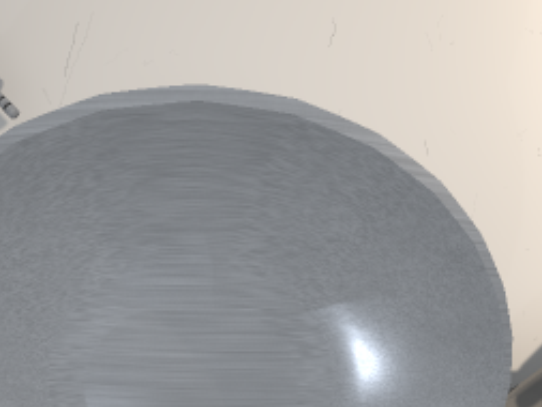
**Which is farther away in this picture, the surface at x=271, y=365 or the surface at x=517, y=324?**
the surface at x=517, y=324

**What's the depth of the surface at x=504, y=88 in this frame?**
137 millimetres

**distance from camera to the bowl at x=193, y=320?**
116 millimetres

